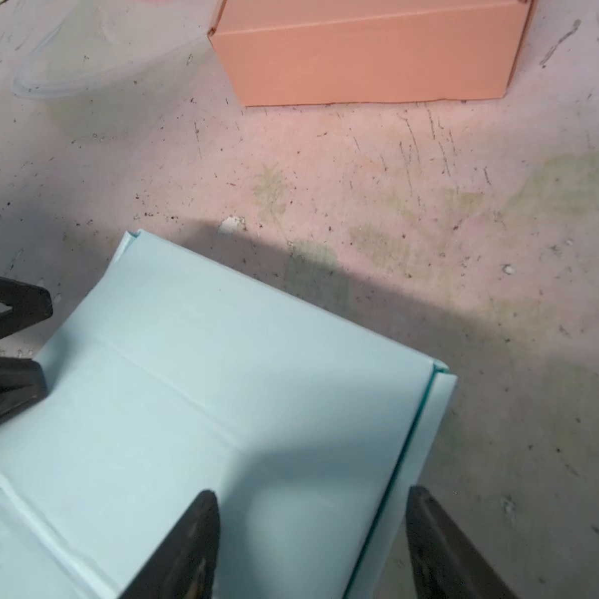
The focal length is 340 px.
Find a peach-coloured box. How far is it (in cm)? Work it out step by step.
Position in the image: (299, 51)
Opposite edges: (216, 52), (517, 52)
Apparent size = 517 - 216 = 301 px
Real size ~ 14.7 cm
Depth = focal length * real size / apparent size = 340 * 14.7 / 301 = 16.6 cm
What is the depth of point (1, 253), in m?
0.255
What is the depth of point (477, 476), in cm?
13.3
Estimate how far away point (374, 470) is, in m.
0.099
